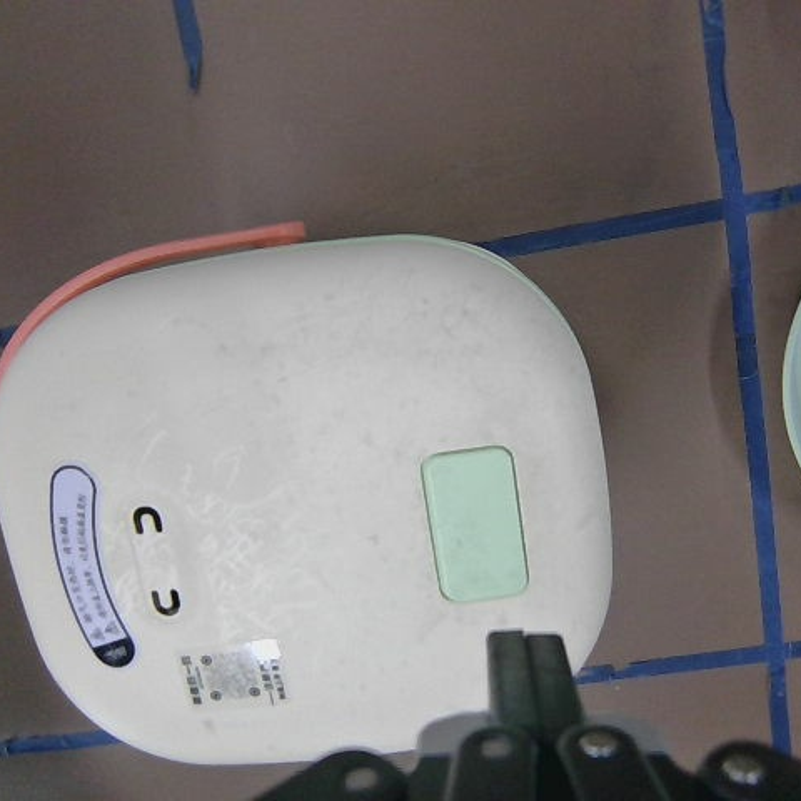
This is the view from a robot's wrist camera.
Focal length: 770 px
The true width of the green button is 1.0 inches.
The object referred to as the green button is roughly 1.8 inches long.
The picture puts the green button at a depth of 8.5 inches.
